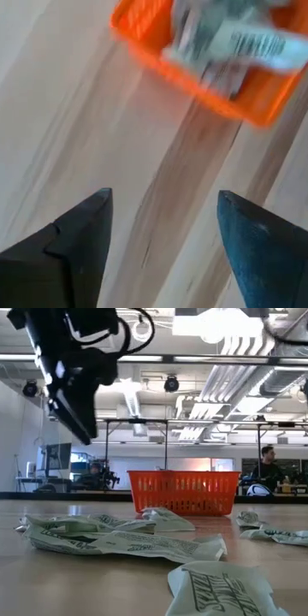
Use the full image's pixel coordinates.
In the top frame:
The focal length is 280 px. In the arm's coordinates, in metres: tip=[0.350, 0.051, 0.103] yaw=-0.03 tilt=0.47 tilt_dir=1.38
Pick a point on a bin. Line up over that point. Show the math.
Bin: pixel (151, 51)
Spot straight below the gripper: (146, 197)
Error right in the image ≈ -0.002 m
Error up in the image ≈ 0.088 m
Image right, in the arm's axes = (cos(yaw), sin(yaw)) = (cos(-0.03), sin(-0.03)) = (1.000, -0.030)
Image up, in the arm's axes = (-sin(yaw), cos(yaw)) = (0.030, 1.000)
Move = error right · image right + error up · image up = -0.002 · (1.000, -0.030) + 0.088 · (0.030, 1.000) = (0.001, 0.088) m
Target = tip + move = (0.350, 0.051) + (0.001, 0.088) = (0.351, 0.139) m
Distance to move = √(0.001² + 0.088²) = 0.088 m
Already lined up (within 0.02 m)? 0.088 ≥ 0.02, so no
